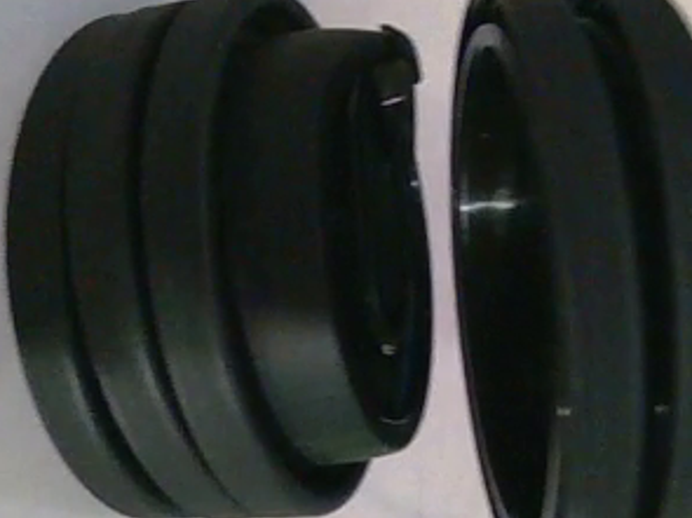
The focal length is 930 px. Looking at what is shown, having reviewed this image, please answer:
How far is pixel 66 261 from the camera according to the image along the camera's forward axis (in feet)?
0.407

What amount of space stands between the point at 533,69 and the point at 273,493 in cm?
6.6

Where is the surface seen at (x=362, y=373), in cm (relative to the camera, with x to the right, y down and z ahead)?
(0.2, 1.6, 12.8)

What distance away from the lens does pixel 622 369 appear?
4.04 inches

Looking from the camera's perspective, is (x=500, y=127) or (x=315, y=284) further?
(x=500, y=127)

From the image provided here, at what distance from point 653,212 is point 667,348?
1.5 centimetres

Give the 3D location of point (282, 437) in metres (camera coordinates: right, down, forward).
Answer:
(-0.009, 0.024, 0.125)

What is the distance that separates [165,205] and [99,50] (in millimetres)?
32

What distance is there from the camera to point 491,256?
0.162 m

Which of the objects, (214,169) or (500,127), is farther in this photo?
(500,127)

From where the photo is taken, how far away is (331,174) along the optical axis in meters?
0.131

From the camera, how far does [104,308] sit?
122mm

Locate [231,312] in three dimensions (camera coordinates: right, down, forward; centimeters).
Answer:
(-1.5, 0.7, 12.2)

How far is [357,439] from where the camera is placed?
0.128 meters

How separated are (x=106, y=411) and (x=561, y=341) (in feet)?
0.208

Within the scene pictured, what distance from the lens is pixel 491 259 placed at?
6.38 inches

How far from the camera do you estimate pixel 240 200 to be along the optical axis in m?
0.126

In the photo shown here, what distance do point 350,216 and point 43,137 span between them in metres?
0.045

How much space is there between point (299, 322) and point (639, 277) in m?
0.044

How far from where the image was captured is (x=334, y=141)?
0.435 feet
